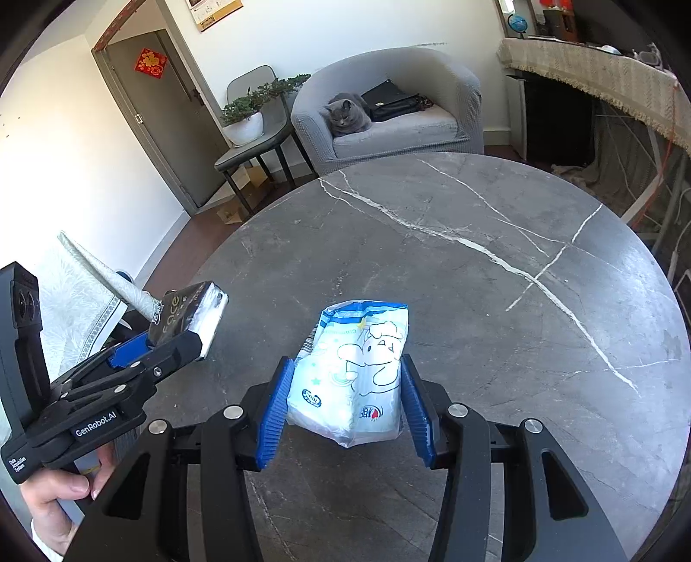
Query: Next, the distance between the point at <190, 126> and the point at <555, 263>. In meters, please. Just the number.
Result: 2.86
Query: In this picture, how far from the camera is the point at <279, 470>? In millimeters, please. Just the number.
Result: 124
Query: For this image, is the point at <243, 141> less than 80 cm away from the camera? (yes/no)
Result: No.
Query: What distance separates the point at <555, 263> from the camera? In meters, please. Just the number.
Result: 0.15
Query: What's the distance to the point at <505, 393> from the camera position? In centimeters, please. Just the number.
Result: 11
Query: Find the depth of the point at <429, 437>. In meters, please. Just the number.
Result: 0.07
